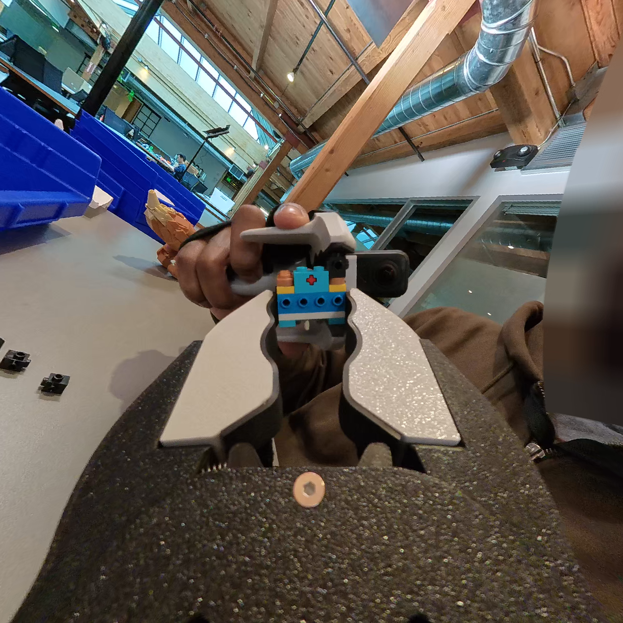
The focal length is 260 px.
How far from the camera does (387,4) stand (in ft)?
5.409

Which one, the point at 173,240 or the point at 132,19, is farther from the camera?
the point at 132,19

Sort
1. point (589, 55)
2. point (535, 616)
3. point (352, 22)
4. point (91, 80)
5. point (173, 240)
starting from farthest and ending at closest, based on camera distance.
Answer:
point (91, 80) → point (352, 22) → point (589, 55) → point (173, 240) → point (535, 616)

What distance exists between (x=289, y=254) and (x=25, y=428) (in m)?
0.171

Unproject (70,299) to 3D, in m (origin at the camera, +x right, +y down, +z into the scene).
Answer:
(-0.220, -0.011, 0.239)

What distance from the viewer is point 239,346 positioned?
0.090 metres

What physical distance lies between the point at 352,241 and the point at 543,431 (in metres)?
0.241

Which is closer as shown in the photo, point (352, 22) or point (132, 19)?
point (132, 19)

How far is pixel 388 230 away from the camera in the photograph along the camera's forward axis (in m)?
3.266

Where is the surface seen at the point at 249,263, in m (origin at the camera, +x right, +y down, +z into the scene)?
(-0.040, -0.031, 0.169)

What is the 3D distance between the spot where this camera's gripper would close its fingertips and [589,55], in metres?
3.248

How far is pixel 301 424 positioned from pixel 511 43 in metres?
2.301

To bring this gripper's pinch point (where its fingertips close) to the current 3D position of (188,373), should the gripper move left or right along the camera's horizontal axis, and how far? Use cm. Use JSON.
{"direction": "left", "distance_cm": 3.7}

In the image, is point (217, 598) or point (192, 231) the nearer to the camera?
point (217, 598)

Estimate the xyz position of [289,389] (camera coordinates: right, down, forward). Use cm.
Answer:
(-3.2, 11.2, 37.5)

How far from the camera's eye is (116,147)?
0.654 metres

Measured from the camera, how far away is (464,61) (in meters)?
1.731

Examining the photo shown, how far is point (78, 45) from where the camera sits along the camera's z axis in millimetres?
4574

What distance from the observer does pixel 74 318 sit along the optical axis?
0.730 ft

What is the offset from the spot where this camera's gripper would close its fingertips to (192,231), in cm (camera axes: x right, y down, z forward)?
(-18.9, -11.8, 27.0)

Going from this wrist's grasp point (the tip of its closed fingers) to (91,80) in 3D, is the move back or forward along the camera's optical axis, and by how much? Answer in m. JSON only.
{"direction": "forward", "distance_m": 4.661}

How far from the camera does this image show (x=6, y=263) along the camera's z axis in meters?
0.224

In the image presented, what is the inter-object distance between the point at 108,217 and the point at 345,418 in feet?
1.961

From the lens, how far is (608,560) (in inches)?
6.16

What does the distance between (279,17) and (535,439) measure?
545.5 cm

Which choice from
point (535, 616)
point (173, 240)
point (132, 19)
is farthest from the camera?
point (132, 19)

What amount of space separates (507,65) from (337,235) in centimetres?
239.9
